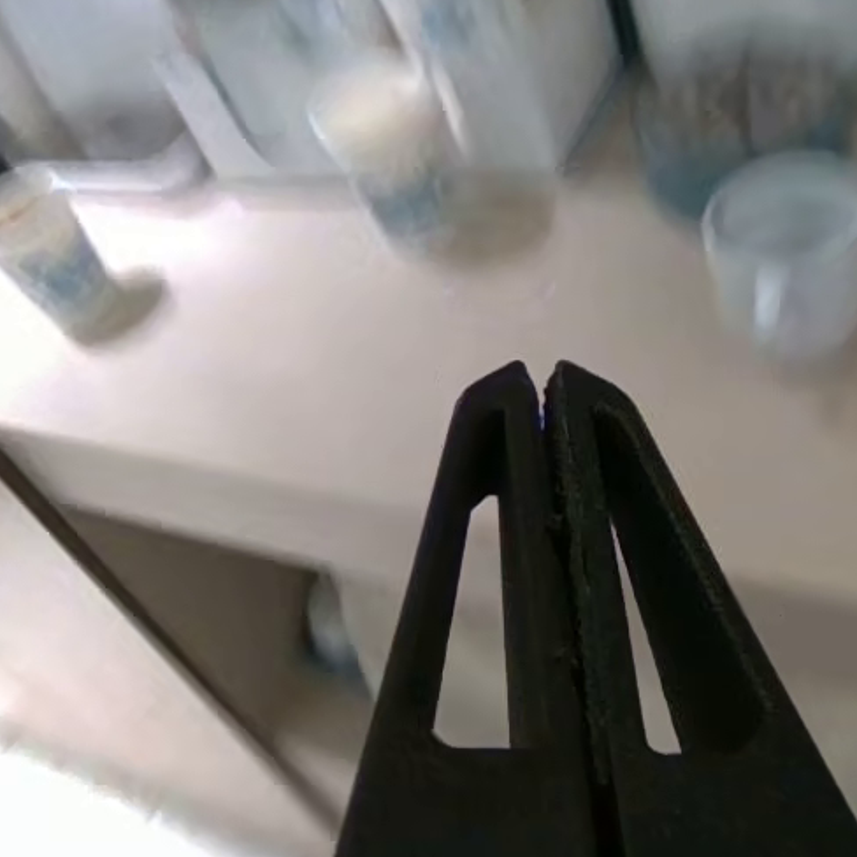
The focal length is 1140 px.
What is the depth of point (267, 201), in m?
0.834
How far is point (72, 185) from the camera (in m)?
0.914
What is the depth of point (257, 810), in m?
1.330
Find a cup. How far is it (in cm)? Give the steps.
Pixel: (782, 222)
Edge pixels: (777, 155), (805, 362)
Apparent size = sqrt((805 - 777)^2 + (362 - 155)^2) = 209 px
True size ≈ 10.1 cm
Depth = focal length * true size / apparent size = 1140 * 10.1 / 209 = 55.1 cm
